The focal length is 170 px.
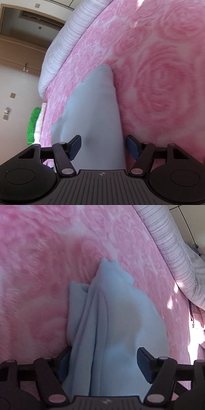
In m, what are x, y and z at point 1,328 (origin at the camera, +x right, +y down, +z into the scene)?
(-0.074, 0.015, 0.107)

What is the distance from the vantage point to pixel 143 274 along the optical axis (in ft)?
1.437

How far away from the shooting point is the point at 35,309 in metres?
0.139

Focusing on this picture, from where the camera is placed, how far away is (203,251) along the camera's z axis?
6.484 feet

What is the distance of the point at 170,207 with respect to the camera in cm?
165.7

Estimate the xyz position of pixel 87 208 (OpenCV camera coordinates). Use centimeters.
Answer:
(-3.0, -19.5, 28.8)

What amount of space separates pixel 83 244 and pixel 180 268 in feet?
2.056

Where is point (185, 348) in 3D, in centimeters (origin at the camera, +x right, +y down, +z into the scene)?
(34.6, 17.3, 62.7)

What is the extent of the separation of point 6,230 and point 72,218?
0.131 metres

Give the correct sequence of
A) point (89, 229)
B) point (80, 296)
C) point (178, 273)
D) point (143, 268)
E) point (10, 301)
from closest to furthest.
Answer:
point (10, 301) < point (80, 296) < point (89, 229) < point (143, 268) < point (178, 273)

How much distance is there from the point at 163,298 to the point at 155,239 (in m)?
0.275

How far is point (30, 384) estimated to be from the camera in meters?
0.111

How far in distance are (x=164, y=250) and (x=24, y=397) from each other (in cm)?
74.6

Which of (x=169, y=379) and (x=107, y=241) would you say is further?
(x=107, y=241)

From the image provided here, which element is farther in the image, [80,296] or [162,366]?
[80,296]

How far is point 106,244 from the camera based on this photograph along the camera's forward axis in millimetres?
307

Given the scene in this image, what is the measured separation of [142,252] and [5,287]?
0.450 meters

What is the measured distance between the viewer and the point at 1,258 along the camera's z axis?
0.119 meters

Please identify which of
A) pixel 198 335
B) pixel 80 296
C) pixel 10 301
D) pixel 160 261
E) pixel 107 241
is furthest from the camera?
pixel 198 335

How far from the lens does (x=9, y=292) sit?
0.120 meters

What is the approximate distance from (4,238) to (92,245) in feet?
0.516

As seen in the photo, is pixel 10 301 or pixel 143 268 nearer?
pixel 10 301

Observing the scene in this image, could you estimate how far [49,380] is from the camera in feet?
0.243
